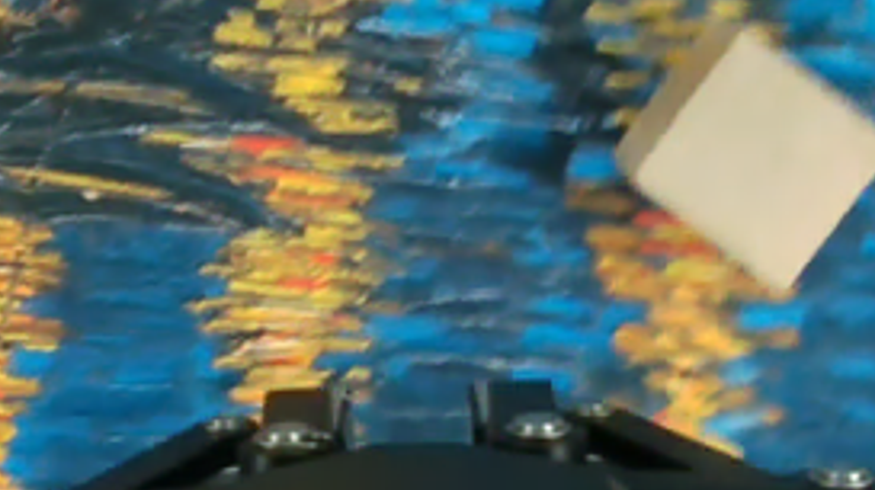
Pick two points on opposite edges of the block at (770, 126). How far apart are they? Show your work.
Real size ≈ 6.0 cm
Opposite edges: (696, 229), (811, 71)
Size in the image = √((811 − 696)² + (229 − 71)²) = 195 px
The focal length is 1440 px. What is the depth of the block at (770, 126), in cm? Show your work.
Distance = focal length × real size ÷ size in the image = 1440 × 6.0 ÷ 195 = 44.3 cm
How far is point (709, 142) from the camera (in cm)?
44.9
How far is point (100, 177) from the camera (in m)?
0.517
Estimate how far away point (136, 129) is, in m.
0.515
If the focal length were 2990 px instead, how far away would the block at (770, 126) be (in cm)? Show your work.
Distance = focal length × real size ÷ size in the image = 2990 × 6.0 ÷ 195 = 92.0 cm
